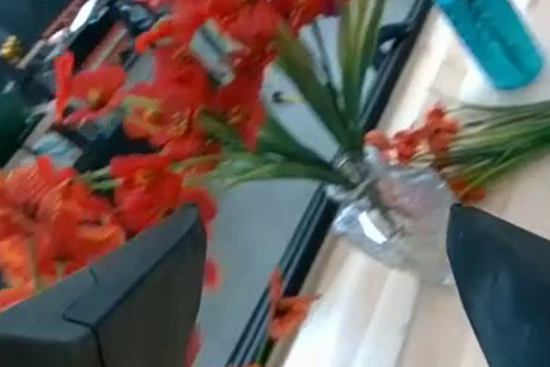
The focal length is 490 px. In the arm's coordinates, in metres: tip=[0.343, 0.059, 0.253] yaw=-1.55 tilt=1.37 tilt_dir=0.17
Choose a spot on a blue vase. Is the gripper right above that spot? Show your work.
Blue vase: at (487, 21)
Where the gripper would land: below the picture
Error right in the picture: about 0.084 m
Error up in the picture: about 0.327 m
Picture right, in the arm's axes = (cos(yaw), sin(yaw)) = (cos(-1.55), sin(-1.55)) = (0.021, -1.000)
Picture up, in the arm's axes = (-sin(yaw), cos(yaw)) = (1.000, 0.021)
Move = error right * picture right + error up * picture up = 0.084 * (0.021, -1.000) + 0.327 * (1.000, 0.021) = (0.329, -0.077) m
Target = tip + move = (0.343, 0.059) + (0.329, -0.077) = (0.672, -0.018) m
Length of the move = sqrt(0.329^2 + (-0.077)^2) = 0.338 m
Lined up (within 0.02 m)? 0.338 >= 0.02, so no
